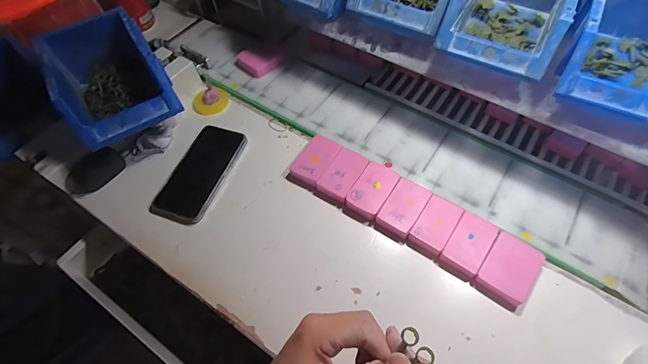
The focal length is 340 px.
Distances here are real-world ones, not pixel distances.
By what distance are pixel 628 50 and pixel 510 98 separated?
0.17m

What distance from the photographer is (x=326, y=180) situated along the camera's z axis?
449 mm

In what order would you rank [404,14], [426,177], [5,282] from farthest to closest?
[5,282] > [426,177] > [404,14]

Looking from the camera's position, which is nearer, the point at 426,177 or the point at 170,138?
the point at 426,177

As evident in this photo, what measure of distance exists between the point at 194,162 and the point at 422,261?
333 mm

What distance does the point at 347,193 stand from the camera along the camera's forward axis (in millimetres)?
436

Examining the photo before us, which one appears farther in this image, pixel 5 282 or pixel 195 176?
pixel 5 282

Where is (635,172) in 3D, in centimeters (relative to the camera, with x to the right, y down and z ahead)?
(41.4, -1.3, 43.2)

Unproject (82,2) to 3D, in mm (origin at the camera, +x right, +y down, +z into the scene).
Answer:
(-421, -314, 628)

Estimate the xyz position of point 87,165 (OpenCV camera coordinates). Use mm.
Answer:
(-318, -23, 480)

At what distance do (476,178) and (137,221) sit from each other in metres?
0.45

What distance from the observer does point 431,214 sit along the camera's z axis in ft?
1.36

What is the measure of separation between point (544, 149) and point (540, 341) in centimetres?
26.2

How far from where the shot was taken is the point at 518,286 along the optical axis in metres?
0.37

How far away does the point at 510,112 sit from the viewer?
1.629 feet

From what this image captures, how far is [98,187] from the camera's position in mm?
494

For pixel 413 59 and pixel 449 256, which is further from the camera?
pixel 413 59

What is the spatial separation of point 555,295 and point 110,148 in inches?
23.41

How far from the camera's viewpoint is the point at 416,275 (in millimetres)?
394

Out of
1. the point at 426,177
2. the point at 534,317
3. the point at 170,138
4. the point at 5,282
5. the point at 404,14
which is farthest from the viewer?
the point at 5,282

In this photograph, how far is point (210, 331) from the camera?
19.05 inches

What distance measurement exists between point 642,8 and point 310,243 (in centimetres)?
49.2

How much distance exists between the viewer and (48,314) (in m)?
1.11
